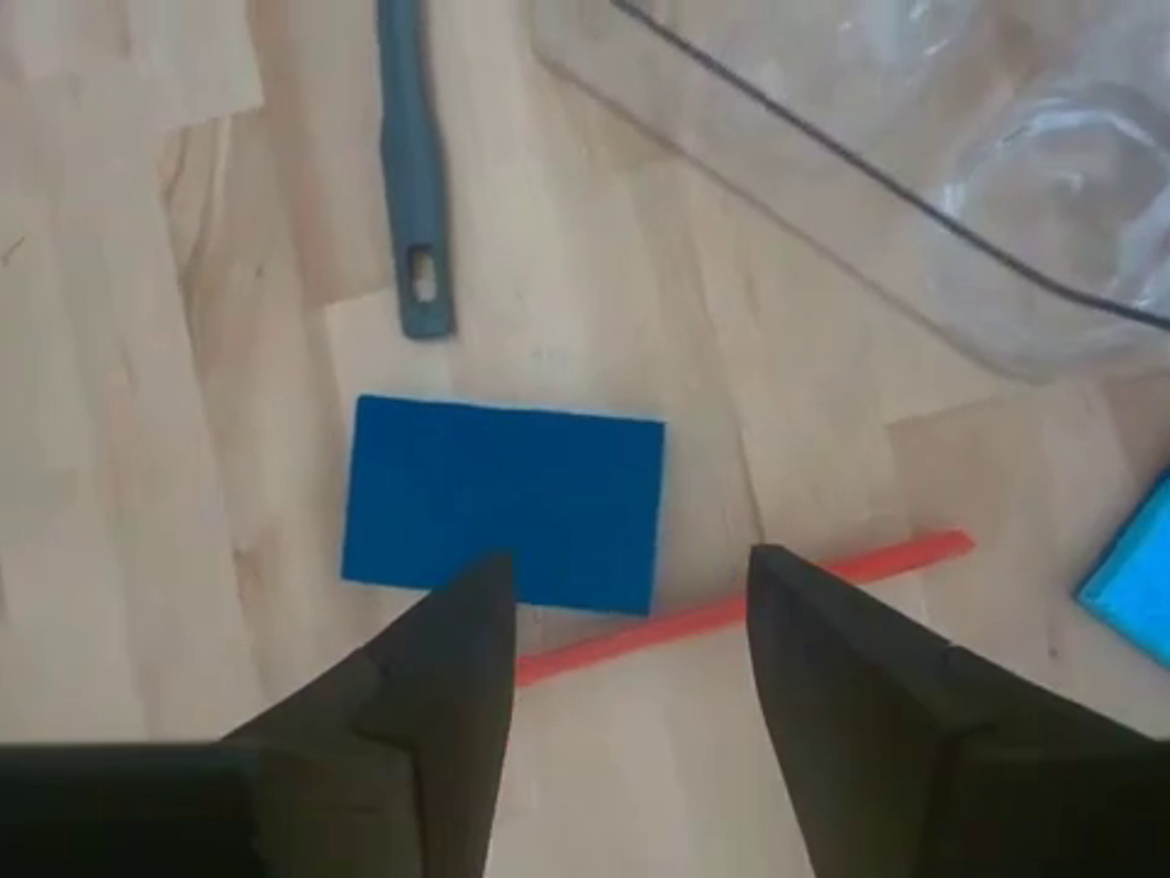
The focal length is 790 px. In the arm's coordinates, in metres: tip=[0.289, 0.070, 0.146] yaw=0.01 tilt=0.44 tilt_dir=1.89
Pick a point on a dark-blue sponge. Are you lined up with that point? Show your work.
Dark-blue sponge: pixel (505, 498)
Where the gripper would land: (664, 527)
Offset right in the picture ≈ -0.052 m
Offset up in the picture ≈ 0.011 m
Picture right, in the arm's axes = (cos(yaw), sin(yaw)) = (cos(0.01), sin(0.01)) = (1.000, 0.010)
Picture up, in the arm's axes = (-sin(yaw), cos(yaw)) = (-0.010, 1.000)
Move = offset right * picture right + offset up * picture up = -0.052 * (1.000, 0.010) + 0.011 * (-0.010, 1.000) = (-0.052, 0.010) m
Goal = tip + move = (0.289, 0.070) + (-0.052, 0.010) = (0.237, 0.080) m
Length of the move = sqrt((-0.052)^2 + 0.010^2) = 0.053 m
Lined up (within 0.02 m)? 0.053 >= 0.02, so no
